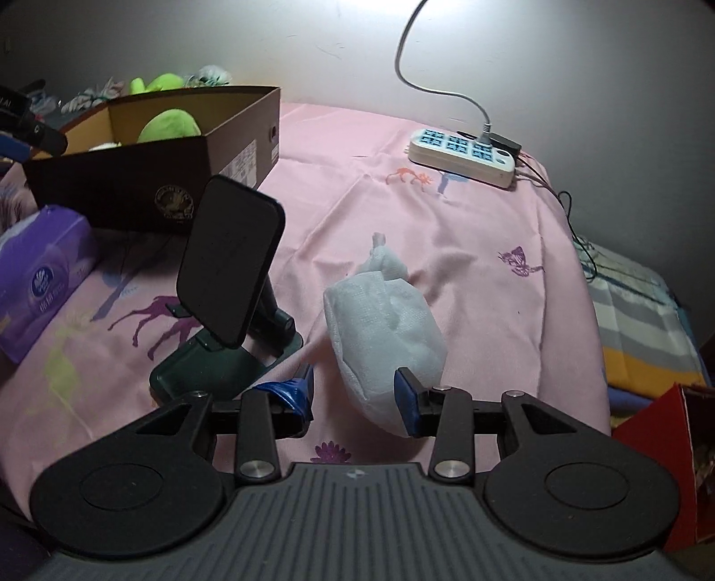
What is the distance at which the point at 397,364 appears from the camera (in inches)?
7.32

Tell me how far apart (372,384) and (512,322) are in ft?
0.537

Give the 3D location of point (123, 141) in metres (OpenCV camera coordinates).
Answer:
(-0.401, -0.255, 0.427)

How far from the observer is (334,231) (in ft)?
1.095

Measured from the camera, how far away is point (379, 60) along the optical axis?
0.550m

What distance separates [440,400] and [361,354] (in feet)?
0.302

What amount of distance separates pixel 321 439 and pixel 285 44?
729mm

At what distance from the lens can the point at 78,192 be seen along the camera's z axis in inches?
10.28

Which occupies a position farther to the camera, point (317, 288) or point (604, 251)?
point (604, 251)

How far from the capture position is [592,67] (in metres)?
0.416

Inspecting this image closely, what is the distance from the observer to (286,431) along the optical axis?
0.316ft

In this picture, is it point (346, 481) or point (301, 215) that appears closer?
point (346, 481)

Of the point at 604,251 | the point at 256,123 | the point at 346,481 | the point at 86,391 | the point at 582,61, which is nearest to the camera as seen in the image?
the point at 346,481

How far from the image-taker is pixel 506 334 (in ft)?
0.863

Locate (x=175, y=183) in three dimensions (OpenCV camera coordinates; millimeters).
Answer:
(-167, -98, 263)

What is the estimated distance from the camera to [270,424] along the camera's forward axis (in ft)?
0.242

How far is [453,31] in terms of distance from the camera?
468 mm

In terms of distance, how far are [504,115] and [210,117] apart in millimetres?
538

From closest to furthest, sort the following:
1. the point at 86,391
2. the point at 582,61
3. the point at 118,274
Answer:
the point at 86,391 < the point at 118,274 < the point at 582,61

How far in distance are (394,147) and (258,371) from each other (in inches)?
16.86

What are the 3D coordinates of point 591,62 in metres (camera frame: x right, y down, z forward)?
(0.456, -0.443, 0.410)

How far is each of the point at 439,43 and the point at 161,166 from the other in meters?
0.548
